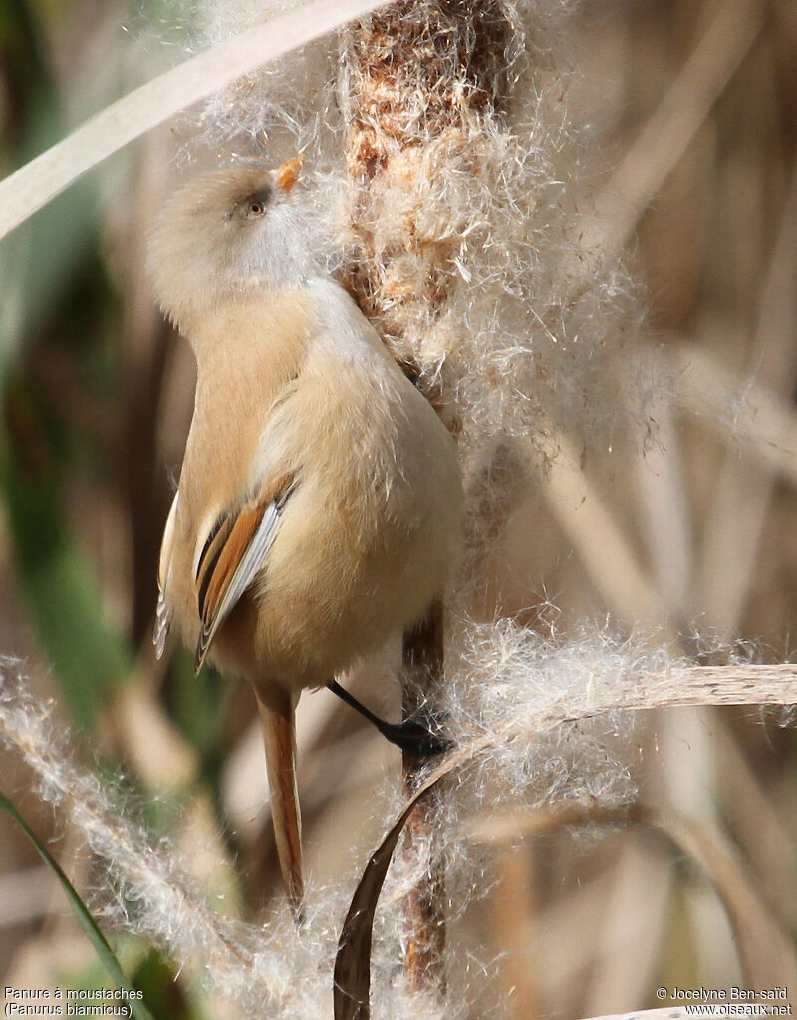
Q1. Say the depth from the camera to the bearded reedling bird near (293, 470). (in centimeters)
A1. The camera is 26.7 cm from the bearded reedling bird near (293, 470).

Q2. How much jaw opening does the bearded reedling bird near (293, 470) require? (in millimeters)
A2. Somewhere near 51 mm.

